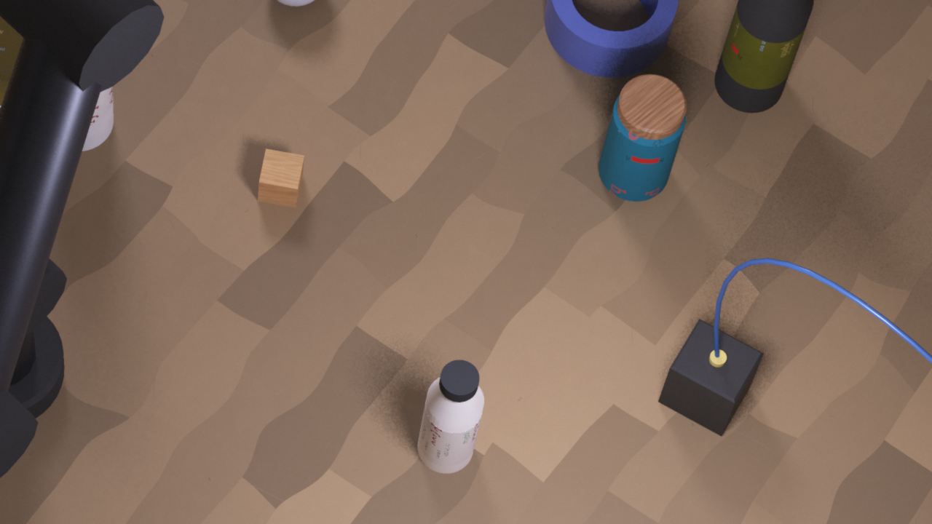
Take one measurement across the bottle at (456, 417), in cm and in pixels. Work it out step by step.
Physical size ~ 4.4 cm
Edge pixels: (423, 410), (479, 422)
Size in pixels = sqrt((479 - 423)**2 + (422 - 410)**2) = 57 px
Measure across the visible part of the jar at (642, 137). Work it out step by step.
Physical size ~ 5.9 cm
Edge pixels: (608, 128), (677, 147)
Size in pixels = sqrt((677 - 608)**2 + (147 - 128)**2) = 72 px
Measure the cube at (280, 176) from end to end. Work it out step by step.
Physical size ~ 4.4 cm
Edge pixels: (276, 204), (285, 152)
Size in pixels = sqrt((285 - 276)**2 + (204 - 152)**2) = 53 px
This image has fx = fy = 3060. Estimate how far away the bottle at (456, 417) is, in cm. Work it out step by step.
Depth = focal length * physical size / size in pixels = 3060 * 4.4 / 57 = 236.2 cm
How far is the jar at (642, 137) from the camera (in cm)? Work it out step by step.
Depth = focal length * physical size / size in pixels = 3060 * 5.9 / 72 = 250.8 cm
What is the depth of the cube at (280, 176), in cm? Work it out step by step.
Depth = focal length * physical size / size in pixels = 3060 * 4.4 / 53 = 254.0 cm
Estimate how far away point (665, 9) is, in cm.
261.4
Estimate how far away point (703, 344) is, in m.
2.45
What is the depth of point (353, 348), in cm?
249.2
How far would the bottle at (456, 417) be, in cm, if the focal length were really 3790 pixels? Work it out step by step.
Depth = focal length * physical size / size in pixels = 3790 * 4.4 / 57 = 292.6 cm
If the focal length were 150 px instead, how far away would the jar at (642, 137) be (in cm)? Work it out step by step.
Depth = focal length * physical size / size in pixels = 150 * 5.9 / 72 = 12.3 cm
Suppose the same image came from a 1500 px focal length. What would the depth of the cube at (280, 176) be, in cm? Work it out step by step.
Depth = focal length * physical size / size in pixels = 1500 * 4.4 / 53 = 124.5 cm
